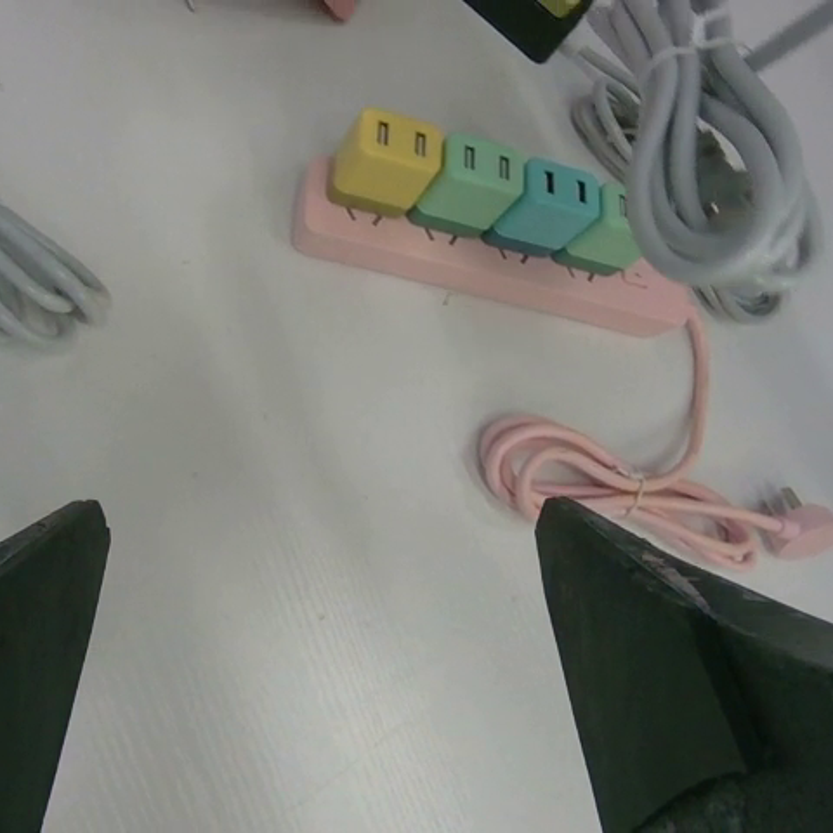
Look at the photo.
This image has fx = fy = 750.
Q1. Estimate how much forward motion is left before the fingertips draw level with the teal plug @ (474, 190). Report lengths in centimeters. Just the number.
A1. 21.6

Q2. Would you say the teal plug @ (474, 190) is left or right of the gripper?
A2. right

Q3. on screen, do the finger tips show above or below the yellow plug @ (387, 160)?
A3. below

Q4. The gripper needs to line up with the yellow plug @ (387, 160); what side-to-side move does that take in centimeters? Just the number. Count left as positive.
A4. -2.8

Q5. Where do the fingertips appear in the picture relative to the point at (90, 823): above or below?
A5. above

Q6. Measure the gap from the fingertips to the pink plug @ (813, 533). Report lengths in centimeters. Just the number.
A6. 37.9

